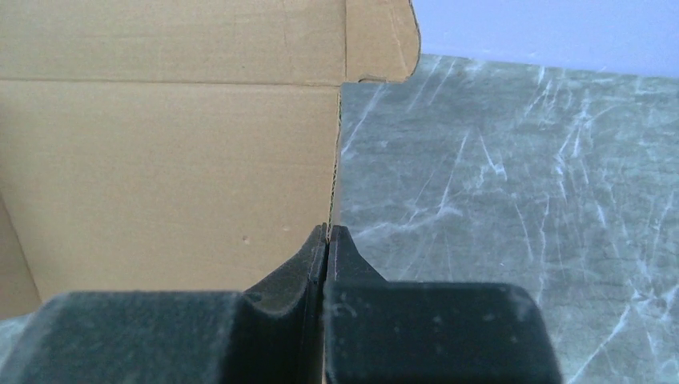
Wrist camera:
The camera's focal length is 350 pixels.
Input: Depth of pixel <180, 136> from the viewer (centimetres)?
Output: 18.6 cm
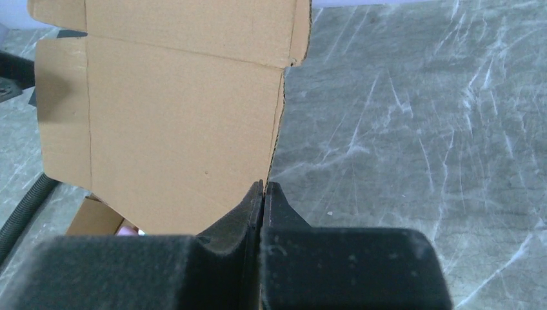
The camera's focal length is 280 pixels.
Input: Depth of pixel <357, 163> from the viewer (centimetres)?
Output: 30.4 cm
